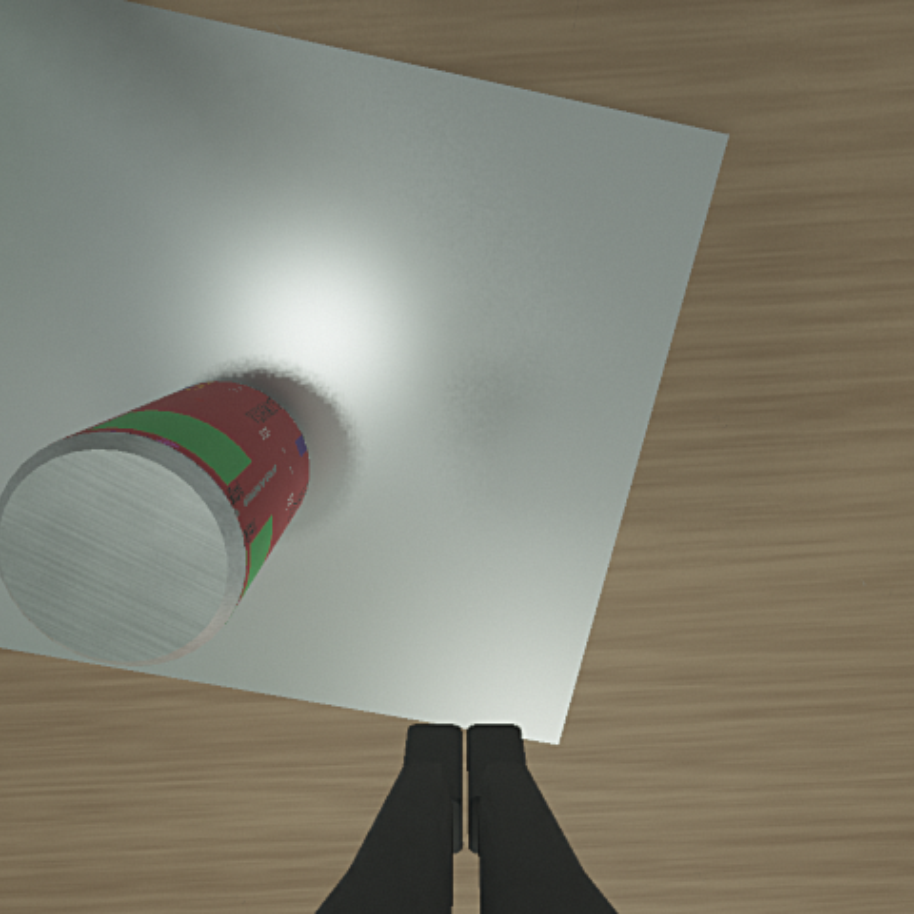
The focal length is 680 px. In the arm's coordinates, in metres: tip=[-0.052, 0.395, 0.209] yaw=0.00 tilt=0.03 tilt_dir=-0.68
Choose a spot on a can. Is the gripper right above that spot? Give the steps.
Can: at (151, 522)
Spot straight below the gripper: (450, 474)
Gap right in the picture ~ -0.086 m
Gap up in the picture ~ 0.019 m, after correcting for the viewing angle (in raw pixels, the point is below the landing spot)
Picture right, in the arm's axes = (cos(yaw), sin(yaw)) = (cos(0.00), sin(0.00)) = (1.000, 0.000)
Picture up, in the arm's axes = (-sin(yaw), cos(yaw)) = (0.000, 1.000)
Move = gap right * picture right + gap up * picture up = -0.086 * (1.000, 0.000) + 0.019 * (0.000, 1.000) = (-0.086, 0.019) m
Target = tip + move = (-0.052, 0.395) + (-0.086, 0.019) = (-0.138, 0.414) m
Length of the move = sqrt((-0.086)**2 + 0.019**2) = 0.088 m
Lined up (within 0.02 m)? 0.088 >= 0.02, so no
